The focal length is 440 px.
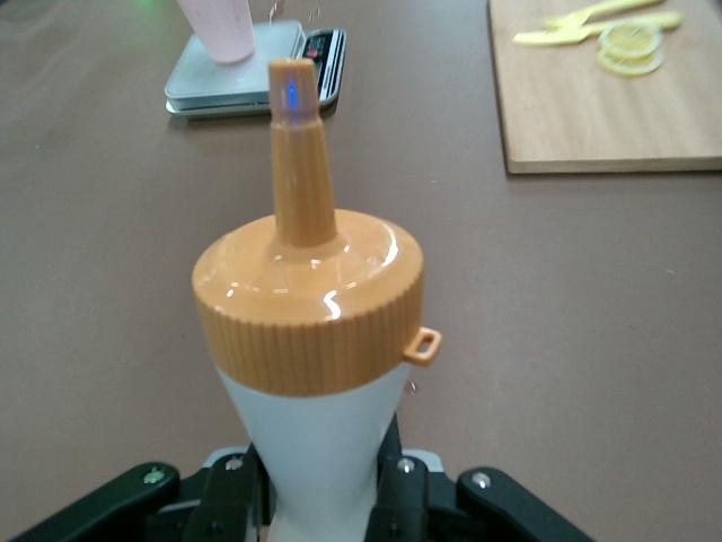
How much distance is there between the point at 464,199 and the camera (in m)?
0.40

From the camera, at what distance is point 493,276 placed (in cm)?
35.1

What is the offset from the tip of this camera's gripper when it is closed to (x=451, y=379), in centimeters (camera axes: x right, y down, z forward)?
(7.3, 1.6, 14.6)

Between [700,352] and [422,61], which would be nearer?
[700,352]

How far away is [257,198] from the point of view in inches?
16.99

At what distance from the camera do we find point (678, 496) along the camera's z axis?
0.836 feet

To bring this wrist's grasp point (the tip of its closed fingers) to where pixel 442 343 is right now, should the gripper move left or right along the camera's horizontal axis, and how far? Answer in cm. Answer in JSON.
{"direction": "right", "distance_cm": 6.9}

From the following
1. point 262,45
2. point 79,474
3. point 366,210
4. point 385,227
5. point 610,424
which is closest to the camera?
point 385,227

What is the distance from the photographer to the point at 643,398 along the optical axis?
11.27 inches

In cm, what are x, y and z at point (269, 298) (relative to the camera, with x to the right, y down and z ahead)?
(-1.8, 0.5, 8.2)

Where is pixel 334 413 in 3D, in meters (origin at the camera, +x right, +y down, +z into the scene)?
(-0.006, 0.030, 0.093)

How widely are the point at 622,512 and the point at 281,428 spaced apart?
0.834 feet

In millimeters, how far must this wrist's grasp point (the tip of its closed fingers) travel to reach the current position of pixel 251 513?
71

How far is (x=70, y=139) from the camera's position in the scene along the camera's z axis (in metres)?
0.53

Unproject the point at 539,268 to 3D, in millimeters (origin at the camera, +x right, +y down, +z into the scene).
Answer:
(141, -4, 350)

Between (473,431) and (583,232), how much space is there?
0.19m

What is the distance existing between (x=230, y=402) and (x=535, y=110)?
0.39m

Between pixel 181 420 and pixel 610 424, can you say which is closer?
pixel 610 424

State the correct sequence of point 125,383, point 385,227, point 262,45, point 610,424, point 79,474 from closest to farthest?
point 385,227
point 610,424
point 79,474
point 125,383
point 262,45

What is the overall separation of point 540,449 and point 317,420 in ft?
0.77

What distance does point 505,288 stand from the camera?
1.128 feet

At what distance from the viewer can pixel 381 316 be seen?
84 mm

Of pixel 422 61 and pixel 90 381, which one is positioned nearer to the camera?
pixel 90 381

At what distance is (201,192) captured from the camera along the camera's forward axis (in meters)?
0.45

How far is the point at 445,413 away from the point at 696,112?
14.41 inches

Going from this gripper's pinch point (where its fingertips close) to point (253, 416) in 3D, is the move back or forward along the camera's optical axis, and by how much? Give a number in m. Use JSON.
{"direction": "back", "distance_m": 0.066}

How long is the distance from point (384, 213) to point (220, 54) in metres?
0.28
